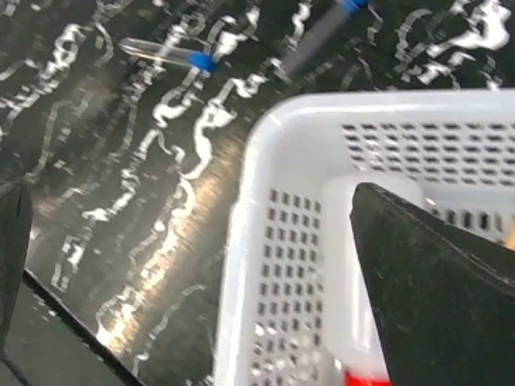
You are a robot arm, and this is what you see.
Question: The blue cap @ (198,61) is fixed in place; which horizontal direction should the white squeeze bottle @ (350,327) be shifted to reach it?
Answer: left

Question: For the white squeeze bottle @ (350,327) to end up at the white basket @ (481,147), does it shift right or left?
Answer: right

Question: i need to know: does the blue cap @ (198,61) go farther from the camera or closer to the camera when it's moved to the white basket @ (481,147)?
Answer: closer

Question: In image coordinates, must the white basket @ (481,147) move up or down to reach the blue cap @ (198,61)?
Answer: up

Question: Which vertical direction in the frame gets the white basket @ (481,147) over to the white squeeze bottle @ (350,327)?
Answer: down

